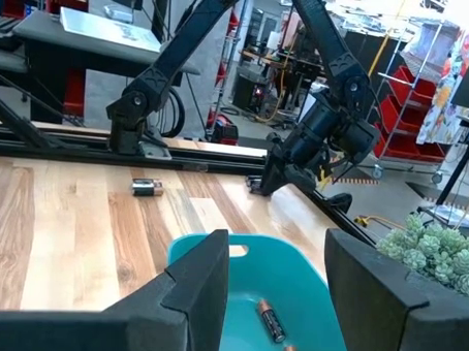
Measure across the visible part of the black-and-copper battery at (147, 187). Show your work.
Physical span ≈ 4.8 cm
Endpoints: (132, 187), (162, 187)
Span in the image = 162 − 132 = 30 px
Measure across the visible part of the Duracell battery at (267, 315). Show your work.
Physical span ≈ 5.0 cm
Endpoints: (260, 300), (281, 341)
Span in the image = √((281 − 260)² + (341 − 300)²) = 46 px
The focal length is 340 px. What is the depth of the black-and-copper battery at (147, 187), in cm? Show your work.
Distance = focal length × physical span / span in the image = 340 × 4.8 / 30 = 54.4 cm
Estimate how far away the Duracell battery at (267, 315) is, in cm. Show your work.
Distance = focal length × physical span / span in the image = 340 × 5.0 / 46 = 37.0 cm
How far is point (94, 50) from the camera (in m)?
0.856
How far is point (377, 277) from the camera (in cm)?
7.3
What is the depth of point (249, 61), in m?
4.879
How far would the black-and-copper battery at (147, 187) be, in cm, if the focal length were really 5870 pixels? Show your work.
Distance = focal length × physical span / span in the image = 5870 × 4.8 / 30 = 939.2 cm
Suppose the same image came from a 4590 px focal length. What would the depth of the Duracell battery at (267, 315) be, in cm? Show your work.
Distance = focal length × physical span / span in the image = 4590 × 5.0 / 46 = 498.9 cm
